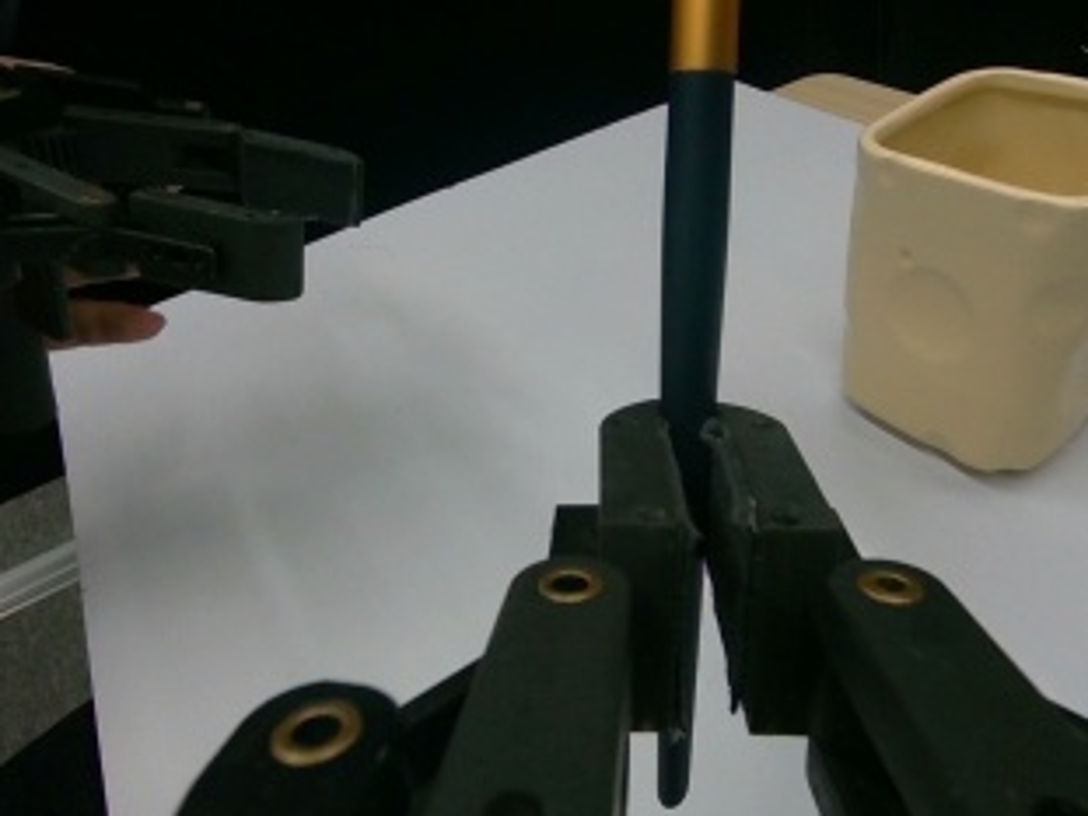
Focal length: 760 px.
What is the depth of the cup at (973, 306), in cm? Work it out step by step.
Physical size ≈ 13.0 cm
Opposite edges: (920, 444), (1062, 75)
Size in pixels = √((1062 − 920)² + (444 − 75)²) = 395 px
Distance from the camera = focal length × physical size ÷ size in pixels = 760 × 13.0 ÷ 395 = 25.0 cm
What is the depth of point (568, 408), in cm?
32.9
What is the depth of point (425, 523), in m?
0.290
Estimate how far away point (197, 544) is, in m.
0.298
